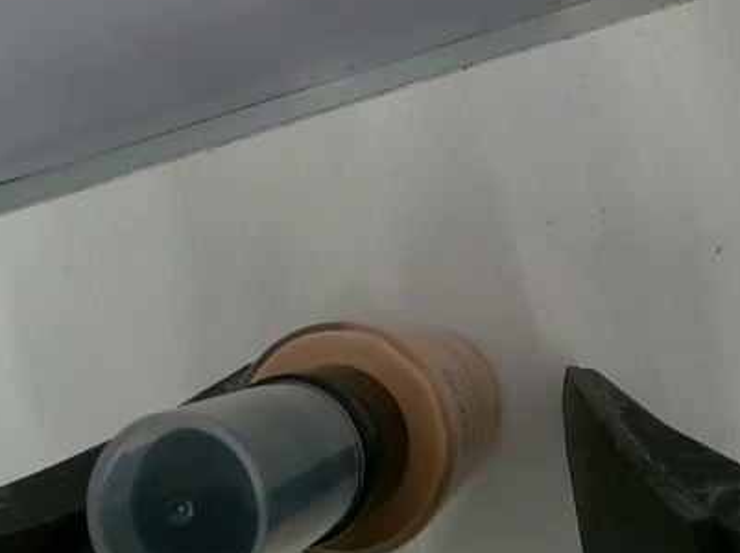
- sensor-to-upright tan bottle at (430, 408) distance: 4 inches.
